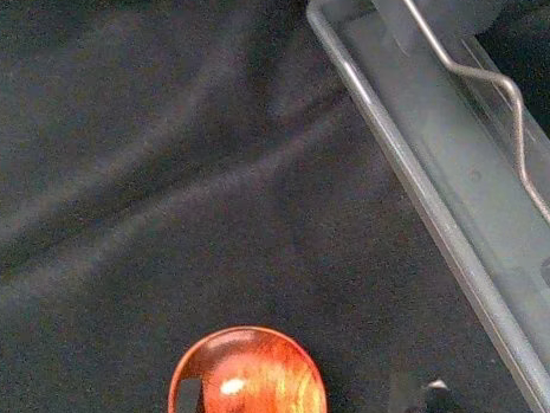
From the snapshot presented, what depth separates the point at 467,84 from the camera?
8.89 inches

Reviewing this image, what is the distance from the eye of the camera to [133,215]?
0.226 meters

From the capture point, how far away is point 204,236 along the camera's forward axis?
22.3cm

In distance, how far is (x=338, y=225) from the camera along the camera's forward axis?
221 millimetres

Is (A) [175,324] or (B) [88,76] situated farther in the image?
(B) [88,76]

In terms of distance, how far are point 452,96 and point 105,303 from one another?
0.191 meters

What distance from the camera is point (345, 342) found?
0.209 m

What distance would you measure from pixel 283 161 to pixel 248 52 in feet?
0.208

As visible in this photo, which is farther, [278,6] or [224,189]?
[278,6]

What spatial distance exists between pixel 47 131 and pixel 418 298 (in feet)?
0.665

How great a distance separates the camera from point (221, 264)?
0.219 metres

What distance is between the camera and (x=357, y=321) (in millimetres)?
211

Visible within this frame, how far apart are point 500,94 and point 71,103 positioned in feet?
0.708

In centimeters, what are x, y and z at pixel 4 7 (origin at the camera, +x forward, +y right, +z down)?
(26.2, -15.4, -11.3)

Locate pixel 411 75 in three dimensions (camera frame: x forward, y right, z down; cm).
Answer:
(22.8, 6.6, -6.3)

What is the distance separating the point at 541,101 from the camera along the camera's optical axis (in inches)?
9.08

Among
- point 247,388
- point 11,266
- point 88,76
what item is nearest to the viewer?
point 247,388

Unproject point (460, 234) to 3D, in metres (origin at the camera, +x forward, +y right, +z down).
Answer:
(0.204, 0.081, 0.012)

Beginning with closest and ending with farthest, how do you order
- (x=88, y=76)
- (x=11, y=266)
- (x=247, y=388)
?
1. (x=247, y=388)
2. (x=11, y=266)
3. (x=88, y=76)

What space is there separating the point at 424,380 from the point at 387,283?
4.5cm

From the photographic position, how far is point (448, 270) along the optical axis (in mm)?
213

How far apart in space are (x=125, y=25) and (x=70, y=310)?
154mm

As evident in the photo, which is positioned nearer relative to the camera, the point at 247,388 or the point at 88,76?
the point at 247,388
